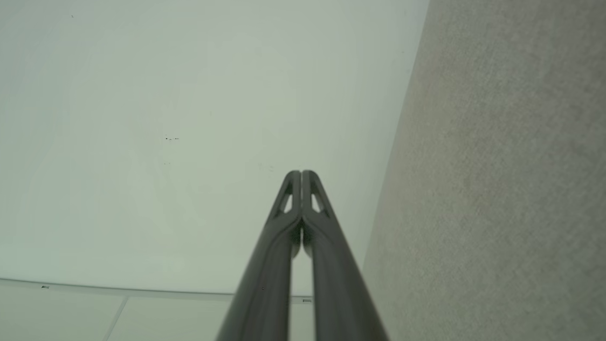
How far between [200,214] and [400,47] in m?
0.674

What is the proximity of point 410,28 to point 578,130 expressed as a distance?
1.477ft

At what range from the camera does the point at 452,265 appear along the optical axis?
23.6 centimetres

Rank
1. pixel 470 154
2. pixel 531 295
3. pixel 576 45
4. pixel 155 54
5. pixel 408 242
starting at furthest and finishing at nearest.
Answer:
pixel 155 54, pixel 408 242, pixel 470 154, pixel 531 295, pixel 576 45

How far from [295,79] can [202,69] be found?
202 mm

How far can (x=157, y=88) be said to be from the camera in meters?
0.576

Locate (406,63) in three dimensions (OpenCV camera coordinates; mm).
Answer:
(212, -220, 532)

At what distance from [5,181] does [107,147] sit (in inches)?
16.37

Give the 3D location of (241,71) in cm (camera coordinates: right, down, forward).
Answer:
(-13.3, -21.3, 55.5)

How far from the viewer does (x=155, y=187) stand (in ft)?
2.371

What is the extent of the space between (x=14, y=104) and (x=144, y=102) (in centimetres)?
34.4

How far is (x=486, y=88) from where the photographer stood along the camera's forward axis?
19.2cm

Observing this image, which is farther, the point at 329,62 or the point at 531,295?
the point at 329,62

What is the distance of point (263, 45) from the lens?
52.4 centimetres

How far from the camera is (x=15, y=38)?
1.666 ft

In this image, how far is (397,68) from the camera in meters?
0.540

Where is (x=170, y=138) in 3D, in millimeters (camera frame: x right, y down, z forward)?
(-331, -79, 643)

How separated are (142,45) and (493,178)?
639 mm

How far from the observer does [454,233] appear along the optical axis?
0.234 meters

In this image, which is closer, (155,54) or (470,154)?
(470,154)

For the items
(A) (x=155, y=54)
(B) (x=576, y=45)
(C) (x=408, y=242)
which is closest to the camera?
(B) (x=576, y=45)

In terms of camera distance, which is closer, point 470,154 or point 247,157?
point 470,154

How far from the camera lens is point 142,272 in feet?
3.013
